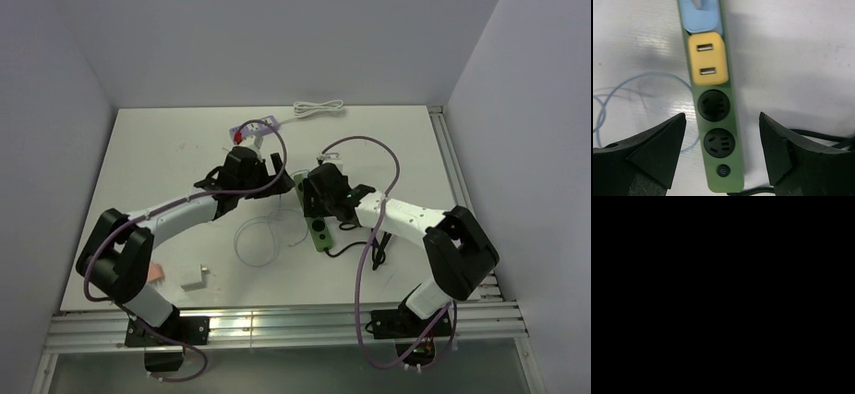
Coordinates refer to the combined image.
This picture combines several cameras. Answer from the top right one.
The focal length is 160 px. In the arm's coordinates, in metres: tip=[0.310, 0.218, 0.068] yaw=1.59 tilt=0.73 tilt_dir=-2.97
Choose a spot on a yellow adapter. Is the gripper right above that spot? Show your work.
Yellow adapter: pixel (708, 59)
Spot straight below the gripper: (725, 110)
Offset right in the picture: about -0.005 m
Offset up in the picture: about 0.051 m
Picture right, in the arm's axes = (cos(yaw), sin(yaw)) = (cos(1.59), sin(1.59)) = (-0.019, 1.000)
Picture up, in the arm's axes = (-sin(yaw), cos(yaw)) = (-1.000, -0.019)
Move = offset right * picture right + offset up * picture up = -0.005 * (-0.019, 1.000) + 0.051 * (-1.000, -0.019) = (-0.051, -0.006) m
New position = tip + move = (0.310, 0.218) + (-0.051, -0.006) = (0.259, 0.212) m
Length of the move = sqrt((-0.051)^2 + (-0.006)^2) = 0.051 m
Lined up (within 0.02 m)? 0.051 >= 0.02, so no
